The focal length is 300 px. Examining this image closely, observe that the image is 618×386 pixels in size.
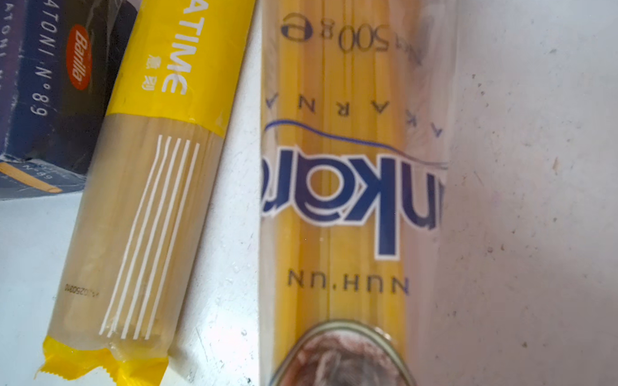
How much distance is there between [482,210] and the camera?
6.12 inches

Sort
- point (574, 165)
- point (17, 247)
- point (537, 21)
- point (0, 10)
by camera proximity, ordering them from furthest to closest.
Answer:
1. point (17, 247)
2. point (0, 10)
3. point (537, 21)
4. point (574, 165)

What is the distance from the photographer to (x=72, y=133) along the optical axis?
19.2 centimetres

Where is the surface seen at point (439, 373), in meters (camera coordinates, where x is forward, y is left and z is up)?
(0.144, -0.067, -0.086)

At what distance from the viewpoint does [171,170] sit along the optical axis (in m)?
0.182

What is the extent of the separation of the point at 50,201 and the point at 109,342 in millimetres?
140

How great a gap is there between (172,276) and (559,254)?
8.16 inches

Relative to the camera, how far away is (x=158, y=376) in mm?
167

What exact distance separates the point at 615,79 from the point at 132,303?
0.915 feet

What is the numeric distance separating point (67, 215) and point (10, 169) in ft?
0.203

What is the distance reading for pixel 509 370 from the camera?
0.136 meters

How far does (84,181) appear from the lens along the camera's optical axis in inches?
8.21

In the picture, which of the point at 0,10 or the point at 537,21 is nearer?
the point at 537,21

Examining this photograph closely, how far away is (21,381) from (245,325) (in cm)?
17.3

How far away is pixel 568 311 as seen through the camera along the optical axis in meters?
0.134

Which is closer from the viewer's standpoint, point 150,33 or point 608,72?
point 608,72

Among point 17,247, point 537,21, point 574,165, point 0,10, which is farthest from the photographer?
point 17,247

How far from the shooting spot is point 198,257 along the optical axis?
195mm

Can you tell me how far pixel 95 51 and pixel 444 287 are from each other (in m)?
0.255

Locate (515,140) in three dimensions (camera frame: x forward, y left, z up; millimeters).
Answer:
(158, -114, 27)

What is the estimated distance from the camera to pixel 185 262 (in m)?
0.184

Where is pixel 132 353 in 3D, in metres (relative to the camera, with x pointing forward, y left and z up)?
(0.162, 0.092, -0.080)

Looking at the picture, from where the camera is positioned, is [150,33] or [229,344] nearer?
[229,344]
